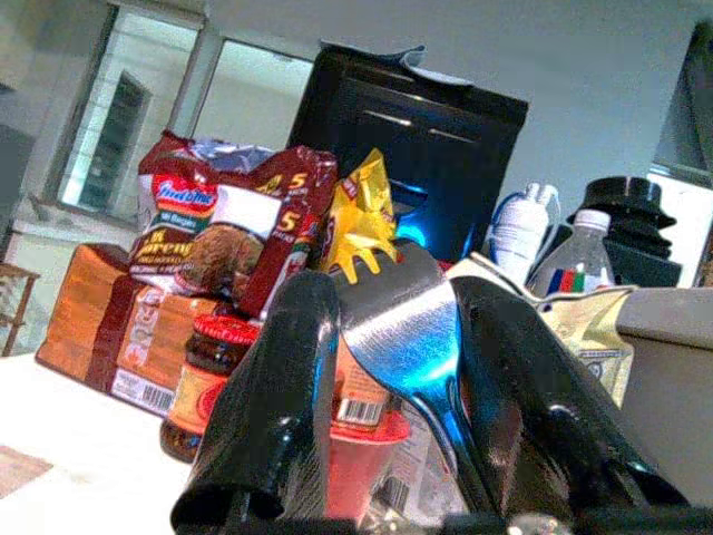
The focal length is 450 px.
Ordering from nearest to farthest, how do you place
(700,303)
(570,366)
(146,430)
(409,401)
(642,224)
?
(570,366) → (409,401) → (700,303) → (146,430) → (642,224)

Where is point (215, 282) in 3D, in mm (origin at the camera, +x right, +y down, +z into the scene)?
(-129, 16, 416)

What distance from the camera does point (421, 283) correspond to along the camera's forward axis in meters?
0.102

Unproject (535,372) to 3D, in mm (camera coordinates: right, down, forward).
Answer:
(26, 16, 65)

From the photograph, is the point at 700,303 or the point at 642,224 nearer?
the point at 700,303

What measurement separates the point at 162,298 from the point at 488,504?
1.267 ft

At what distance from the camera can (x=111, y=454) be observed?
1.067 ft

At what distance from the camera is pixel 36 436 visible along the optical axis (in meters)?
0.315

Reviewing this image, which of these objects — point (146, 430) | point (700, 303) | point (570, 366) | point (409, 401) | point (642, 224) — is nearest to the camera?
point (570, 366)

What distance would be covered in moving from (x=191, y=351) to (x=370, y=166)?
0.219 meters

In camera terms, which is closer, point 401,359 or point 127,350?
point 401,359

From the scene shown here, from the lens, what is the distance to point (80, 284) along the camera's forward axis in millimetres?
425

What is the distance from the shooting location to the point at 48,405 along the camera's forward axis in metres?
0.364

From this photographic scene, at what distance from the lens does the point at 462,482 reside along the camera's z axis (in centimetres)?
8.0

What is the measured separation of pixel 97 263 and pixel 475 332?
0.438 m

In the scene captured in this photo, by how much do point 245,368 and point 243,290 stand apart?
1.141 ft

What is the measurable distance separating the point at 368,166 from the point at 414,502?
0.282m

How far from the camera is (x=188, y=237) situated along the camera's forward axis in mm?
424

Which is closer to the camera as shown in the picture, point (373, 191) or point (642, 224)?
point (373, 191)

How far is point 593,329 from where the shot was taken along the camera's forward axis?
293 mm

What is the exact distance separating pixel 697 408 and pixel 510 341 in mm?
329

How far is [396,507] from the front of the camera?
1.183 ft

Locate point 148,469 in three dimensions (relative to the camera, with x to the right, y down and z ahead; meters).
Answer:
(-0.147, 0.146, 0.320)
